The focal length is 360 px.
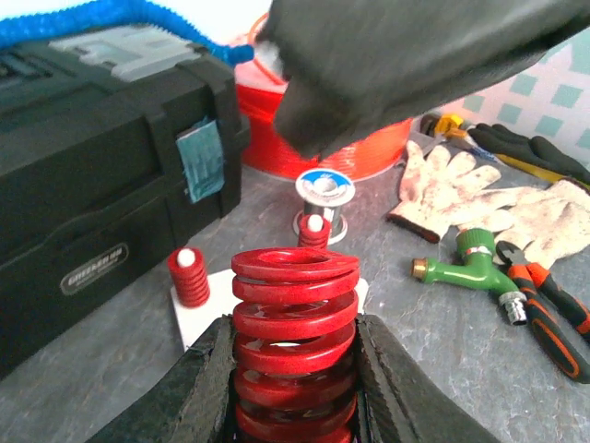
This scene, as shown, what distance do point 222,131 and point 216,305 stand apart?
167 millimetres

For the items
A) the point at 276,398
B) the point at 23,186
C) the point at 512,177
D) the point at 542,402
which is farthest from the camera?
the point at 512,177

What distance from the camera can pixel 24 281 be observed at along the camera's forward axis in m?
0.254

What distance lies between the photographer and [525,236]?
43.4 cm

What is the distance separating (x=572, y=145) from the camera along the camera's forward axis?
0.572 metres

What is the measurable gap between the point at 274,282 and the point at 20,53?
0.377 metres

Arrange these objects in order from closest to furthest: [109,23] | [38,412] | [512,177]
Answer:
[38,412], [109,23], [512,177]

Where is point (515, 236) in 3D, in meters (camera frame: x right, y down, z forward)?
(0.261, 0.013, 0.433)

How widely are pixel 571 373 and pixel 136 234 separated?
1.321 ft

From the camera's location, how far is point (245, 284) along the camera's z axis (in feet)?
0.275

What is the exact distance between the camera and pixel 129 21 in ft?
1.346

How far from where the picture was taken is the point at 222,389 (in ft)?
0.229

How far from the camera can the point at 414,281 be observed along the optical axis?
1.271 feet

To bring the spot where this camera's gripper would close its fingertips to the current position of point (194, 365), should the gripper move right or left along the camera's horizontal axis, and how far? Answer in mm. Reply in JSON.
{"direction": "left", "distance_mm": 22}

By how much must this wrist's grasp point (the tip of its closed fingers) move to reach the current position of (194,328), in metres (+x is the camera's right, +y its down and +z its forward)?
(-0.095, 0.057, 0.221)

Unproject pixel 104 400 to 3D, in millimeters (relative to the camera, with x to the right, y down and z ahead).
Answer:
(-157, 139, 284)

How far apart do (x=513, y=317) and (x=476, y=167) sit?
291 millimetres

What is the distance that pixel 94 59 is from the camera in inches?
12.45

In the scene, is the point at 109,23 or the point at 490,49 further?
the point at 109,23

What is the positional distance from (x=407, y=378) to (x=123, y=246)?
31.4cm

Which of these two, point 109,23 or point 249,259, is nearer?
point 249,259

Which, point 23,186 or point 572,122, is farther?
point 572,122

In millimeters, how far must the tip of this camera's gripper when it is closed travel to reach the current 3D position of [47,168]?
232

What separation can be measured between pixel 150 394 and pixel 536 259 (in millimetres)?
459

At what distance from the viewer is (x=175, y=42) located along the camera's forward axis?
35.7 cm

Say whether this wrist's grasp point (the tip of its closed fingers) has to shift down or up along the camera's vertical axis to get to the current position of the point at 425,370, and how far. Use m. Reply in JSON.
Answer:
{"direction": "down", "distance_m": 0.094}

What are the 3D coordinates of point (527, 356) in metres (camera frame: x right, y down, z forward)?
(0.210, 0.121, 0.328)
